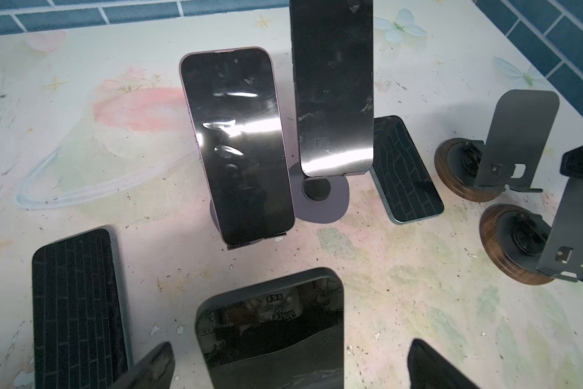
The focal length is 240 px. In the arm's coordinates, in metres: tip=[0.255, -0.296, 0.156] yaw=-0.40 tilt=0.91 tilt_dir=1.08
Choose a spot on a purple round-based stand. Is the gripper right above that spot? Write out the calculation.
Purple round-based stand: at (322, 201)
Going straight down, the gripper lands at: (282, 348)
Offset right in the image ≈ 0.060 m
Offset up in the image ≈ 0.140 m
Image right, in the arm's axes = (cos(yaw), sin(yaw)) = (cos(-0.40), sin(-0.40)) = (0.921, -0.389)
Image up, in the arm's axes = (-sin(yaw), cos(yaw)) = (0.389, 0.921)
Move = offset right × image right + offset up × image up = 0.060 × (0.921, -0.389) + 0.140 × (0.389, 0.921) = (0.110, 0.106) m
New position = tip + move = (0.255, -0.296) + (0.110, 0.106) = (0.365, -0.190) m
Distance to move = √(0.110² + 0.106²) = 0.153 m
Lined up (within 0.02 m)? 0.153 ≥ 0.02, so no
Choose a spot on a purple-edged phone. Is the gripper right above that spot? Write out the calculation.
Purple-edged phone: at (238, 147)
Going straight down, the gripper lands at: (282, 348)
Offset right in the image ≈ -0.034 m
Offset up in the image ≈ 0.138 m
Image right, in the arm's axes = (cos(yaw), sin(yaw)) = (cos(-0.40), sin(-0.40)) = (0.921, -0.389)
Image up, in the arm's axes = (-sin(yaw), cos(yaw)) = (0.389, 0.921)
Move = offset right × image right + offset up × image up = -0.034 × (0.921, -0.389) + 0.138 × (0.389, 0.921) = (0.022, 0.140) m
New position = tip + move = (0.255, -0.296) + (0.022, 0.140) = (0.277, -0.156) m
Distance to move = √(0.022² + 0.140²) = 0.142 m
Lined up (within 0.02 m)? 0.142 ≥ 0.02, so no
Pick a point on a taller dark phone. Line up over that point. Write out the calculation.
Taller dark phone: at (334, 81)
Going straight down, the gripper lands at: (282, 348)
Offset right in the image ≈ 0.045 m
Offset up in the image ≈ 0.188 m
Image right, in the arm's axes = (cos(yaw), sin(yaw)) = (cos(-0.40), sin(-0.40)) = (0.921, -0.389)
Image up, in the arm's axes = (-sin(yaw), cos(yaw)) = (0.389, 0.921)
Move = offset right × image right + offset up × image up = 0.045 × (0.921, -0.389) + 0.188 × (0.389, 0.921) = (0.115, 0.156) m
New position = tip + move = (0.255, -0.296) + (0.115, 0.156) = (0.370, -0.140) m
Distance to move = √(0.115² + 0.156²) = 0.194 m
Lined up before moving (within 0.02 m)? 0.194 ≥ 0.02, so no
